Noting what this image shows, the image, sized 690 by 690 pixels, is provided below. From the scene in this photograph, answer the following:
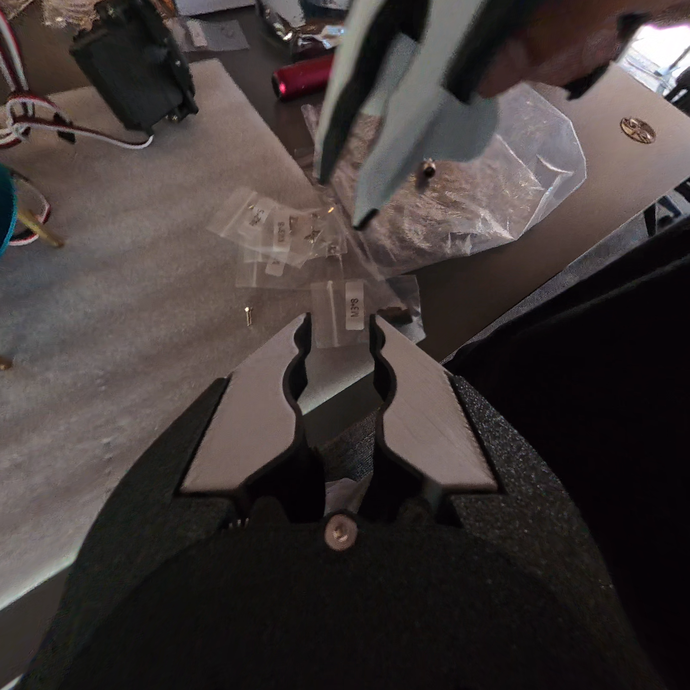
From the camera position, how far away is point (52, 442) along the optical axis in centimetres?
13.1

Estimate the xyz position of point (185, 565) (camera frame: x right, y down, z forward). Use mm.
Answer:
(-26, 36, 47)

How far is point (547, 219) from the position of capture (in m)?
0.22

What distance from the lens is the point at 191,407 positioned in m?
0.08

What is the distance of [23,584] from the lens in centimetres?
11.3

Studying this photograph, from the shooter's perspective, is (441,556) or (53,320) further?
(53,320)

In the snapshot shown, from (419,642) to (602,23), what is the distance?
0.20 m

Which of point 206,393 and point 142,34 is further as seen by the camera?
point 142,34

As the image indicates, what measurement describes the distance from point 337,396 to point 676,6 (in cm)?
20.5

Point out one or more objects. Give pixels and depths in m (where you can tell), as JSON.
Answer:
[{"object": "white label", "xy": [354, 309], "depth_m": 0.172}, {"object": "red metal cylinder", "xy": [302, 78], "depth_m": 0.224}, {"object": "grey foam mat", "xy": [112, 261], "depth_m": 0.164}, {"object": "loose screw", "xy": [248, 315], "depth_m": 0.161}, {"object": "black box", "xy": [138, 74], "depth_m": 0.171}, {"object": "large clear plastic bag", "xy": [485, 194]}]

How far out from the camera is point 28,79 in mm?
208

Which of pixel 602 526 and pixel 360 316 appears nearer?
pixel 602 526

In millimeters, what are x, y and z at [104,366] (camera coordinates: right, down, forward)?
(-120, 11, 144)

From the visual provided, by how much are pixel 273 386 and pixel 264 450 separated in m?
0.02

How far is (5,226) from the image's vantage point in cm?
11.5

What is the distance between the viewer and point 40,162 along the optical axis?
0.594ft

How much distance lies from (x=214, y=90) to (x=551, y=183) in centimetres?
26.5

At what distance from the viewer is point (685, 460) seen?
0.10 metres
